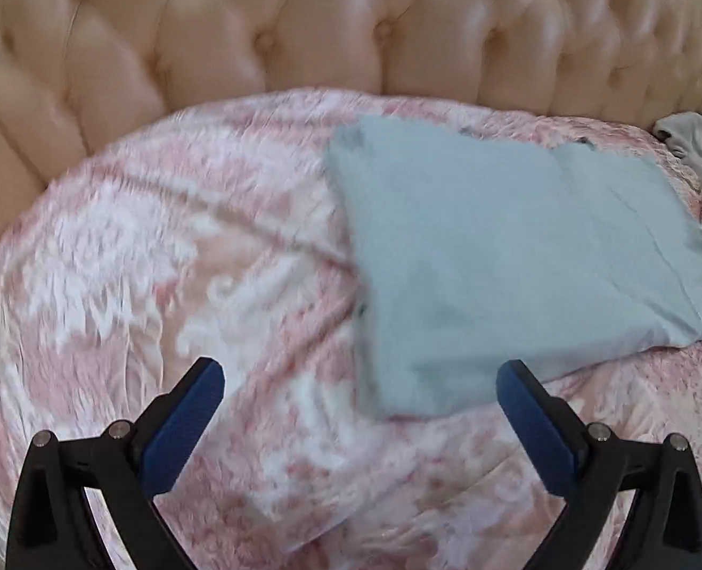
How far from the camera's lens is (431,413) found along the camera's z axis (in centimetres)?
15.1

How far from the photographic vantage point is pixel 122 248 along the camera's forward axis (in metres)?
0.19

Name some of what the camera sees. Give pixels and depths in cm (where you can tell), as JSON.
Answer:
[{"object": "pink patterned bedspread", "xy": [143, 267], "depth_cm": 18.1}, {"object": "folded light blue garment", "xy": [515, 267]}, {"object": "tufted beige headboard", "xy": [303, 33], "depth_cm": 24.1}]

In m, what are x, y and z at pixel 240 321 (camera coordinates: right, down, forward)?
(-0.059, 0.020, 0.168)

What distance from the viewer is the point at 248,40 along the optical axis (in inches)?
9.21

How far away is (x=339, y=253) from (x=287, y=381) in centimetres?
7.9

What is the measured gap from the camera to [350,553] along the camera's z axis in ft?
0.38

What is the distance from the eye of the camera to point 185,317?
0.548 feet

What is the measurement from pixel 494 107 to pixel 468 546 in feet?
1.46

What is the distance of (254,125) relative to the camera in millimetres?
256

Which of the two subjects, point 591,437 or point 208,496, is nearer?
point 591,437

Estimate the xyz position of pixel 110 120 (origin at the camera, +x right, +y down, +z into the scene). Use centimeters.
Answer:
(-25.8, -17.2, 24.4)

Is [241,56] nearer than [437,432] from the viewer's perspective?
No

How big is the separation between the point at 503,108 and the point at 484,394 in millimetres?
369

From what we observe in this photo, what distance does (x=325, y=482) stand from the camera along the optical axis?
0.13m

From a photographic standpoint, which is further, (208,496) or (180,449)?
(208,496)

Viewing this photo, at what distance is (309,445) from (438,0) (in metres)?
0.39

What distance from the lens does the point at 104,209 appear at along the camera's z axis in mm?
203
